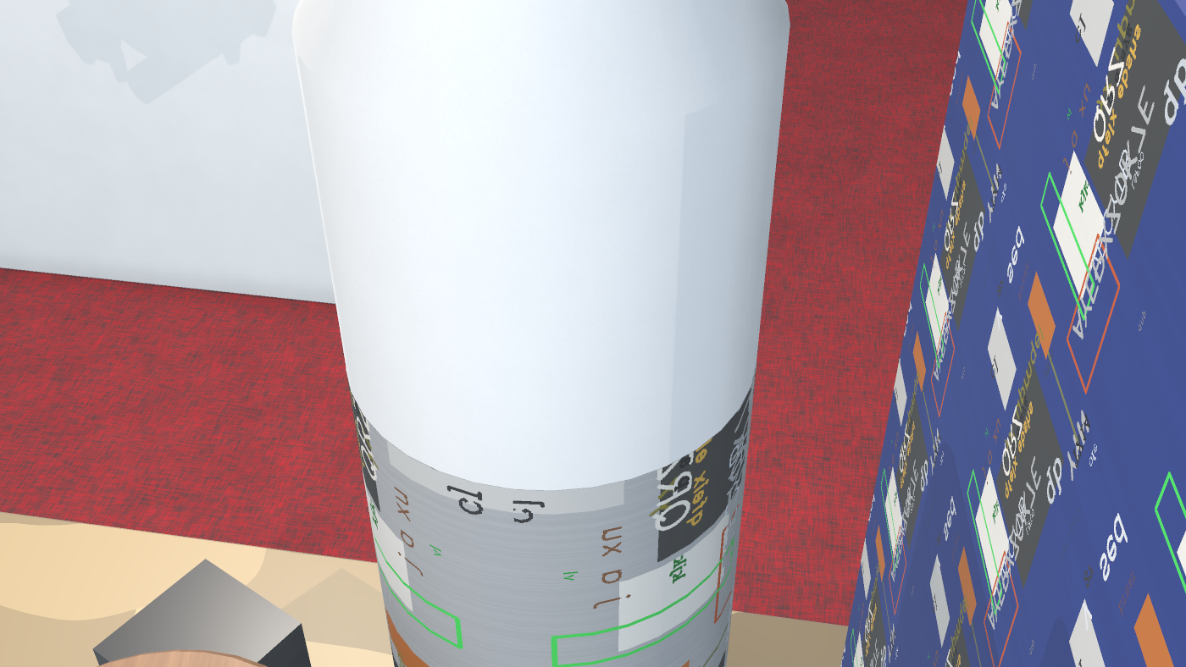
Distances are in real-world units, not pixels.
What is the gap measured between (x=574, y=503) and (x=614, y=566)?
22 millimetres

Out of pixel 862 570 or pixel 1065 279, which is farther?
pixel 862 570

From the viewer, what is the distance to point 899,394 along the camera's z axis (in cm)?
28.1

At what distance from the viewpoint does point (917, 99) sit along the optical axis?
1921 millimetres

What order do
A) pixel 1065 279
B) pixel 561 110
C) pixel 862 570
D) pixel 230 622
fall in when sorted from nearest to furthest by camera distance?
pixel 1065 279 → pixel 561 110 → pixel 862 570 → pixel 230 622

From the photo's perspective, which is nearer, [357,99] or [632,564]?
[357,99]

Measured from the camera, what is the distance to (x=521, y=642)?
27.8 cm

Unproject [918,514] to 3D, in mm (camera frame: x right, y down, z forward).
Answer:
(64, 36, 257)

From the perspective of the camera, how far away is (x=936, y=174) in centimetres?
25.1

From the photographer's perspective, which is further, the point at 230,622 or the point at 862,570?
the point at 230,622

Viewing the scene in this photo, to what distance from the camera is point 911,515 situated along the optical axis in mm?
264

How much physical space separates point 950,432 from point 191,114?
129.8 centimetres

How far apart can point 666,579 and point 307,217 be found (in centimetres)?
125.1

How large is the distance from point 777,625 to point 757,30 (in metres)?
0.249

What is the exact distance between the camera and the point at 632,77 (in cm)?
20.0

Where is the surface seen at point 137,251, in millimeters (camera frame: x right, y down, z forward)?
(-538, -97, 1543)

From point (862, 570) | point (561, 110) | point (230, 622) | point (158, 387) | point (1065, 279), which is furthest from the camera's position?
point (158, 387)

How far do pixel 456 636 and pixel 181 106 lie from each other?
48.41 inches

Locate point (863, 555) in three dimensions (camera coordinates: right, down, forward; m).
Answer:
(0.066, 0.055, 0.320)

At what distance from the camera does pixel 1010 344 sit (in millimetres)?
196

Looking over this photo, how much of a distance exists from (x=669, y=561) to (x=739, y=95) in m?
0.106

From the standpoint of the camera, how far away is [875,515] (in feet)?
1.003

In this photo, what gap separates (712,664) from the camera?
0.316 meters
